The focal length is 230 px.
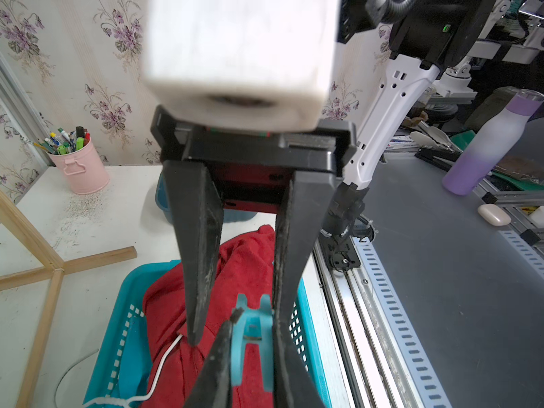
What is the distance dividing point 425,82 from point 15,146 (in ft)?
3.012

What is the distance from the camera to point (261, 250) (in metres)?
0.323

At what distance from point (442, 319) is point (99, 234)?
0.705 m

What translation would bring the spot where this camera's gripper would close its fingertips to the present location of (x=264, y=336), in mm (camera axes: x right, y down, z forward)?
(4, 3, 1)

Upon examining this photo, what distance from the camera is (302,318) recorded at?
0.315 m

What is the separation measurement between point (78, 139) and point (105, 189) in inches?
5.22

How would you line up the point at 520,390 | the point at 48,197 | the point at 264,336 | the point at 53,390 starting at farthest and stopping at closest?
the point at 48,197 > the point at 520,390 > the point at 53,390 > the point at 264,336

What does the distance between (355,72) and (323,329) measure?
604mm

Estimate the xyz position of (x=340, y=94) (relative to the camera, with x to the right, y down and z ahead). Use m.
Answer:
(0.195, -0.298, 0.677)

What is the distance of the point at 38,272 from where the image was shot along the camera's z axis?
15.48 inches

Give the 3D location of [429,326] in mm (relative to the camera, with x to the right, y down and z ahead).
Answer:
(277, 202, 431)

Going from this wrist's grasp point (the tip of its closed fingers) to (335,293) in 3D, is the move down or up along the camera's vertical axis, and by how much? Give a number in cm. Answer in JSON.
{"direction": "down", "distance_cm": 11.3}

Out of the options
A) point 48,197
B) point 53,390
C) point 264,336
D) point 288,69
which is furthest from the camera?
point 48,197

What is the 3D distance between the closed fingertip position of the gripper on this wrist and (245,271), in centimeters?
20.8

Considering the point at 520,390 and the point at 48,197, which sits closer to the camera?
the point at 520,390

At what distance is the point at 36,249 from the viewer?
357 mm

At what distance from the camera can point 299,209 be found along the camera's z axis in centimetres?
10.6

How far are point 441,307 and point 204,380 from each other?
531 mm

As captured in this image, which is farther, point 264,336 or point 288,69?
point 264,336

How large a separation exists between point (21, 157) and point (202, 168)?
0.801 meters

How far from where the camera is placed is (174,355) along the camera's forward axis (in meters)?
0.238

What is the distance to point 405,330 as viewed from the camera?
0.422 metres

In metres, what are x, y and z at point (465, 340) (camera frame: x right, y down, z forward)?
(0.328, 0.218, 0.421)

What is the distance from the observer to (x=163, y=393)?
219 mm

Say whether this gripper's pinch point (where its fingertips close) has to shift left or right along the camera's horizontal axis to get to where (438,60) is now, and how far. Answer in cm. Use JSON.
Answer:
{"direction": "right", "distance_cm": 22.8}

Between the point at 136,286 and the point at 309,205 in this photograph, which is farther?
the point at 136,286

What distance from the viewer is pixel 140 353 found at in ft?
0.863
